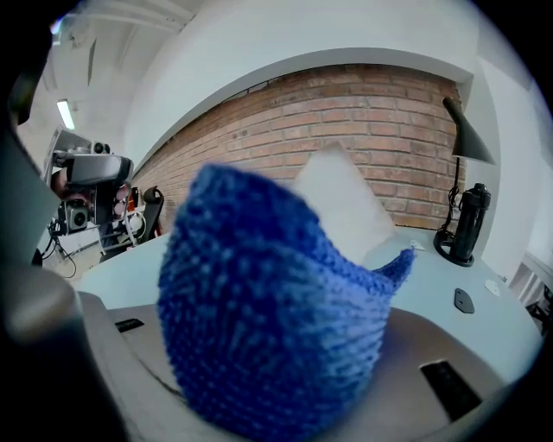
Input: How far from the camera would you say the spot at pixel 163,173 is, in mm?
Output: 1197 millimetres
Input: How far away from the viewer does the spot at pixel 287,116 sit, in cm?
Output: 50.0 centimetres
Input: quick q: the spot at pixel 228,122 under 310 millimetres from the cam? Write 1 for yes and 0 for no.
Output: 0
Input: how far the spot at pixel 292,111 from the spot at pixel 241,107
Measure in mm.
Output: 313 millimetres
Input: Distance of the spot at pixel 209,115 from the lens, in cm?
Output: 67.9 centimetres
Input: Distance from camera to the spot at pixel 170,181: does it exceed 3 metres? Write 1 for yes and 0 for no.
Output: 0
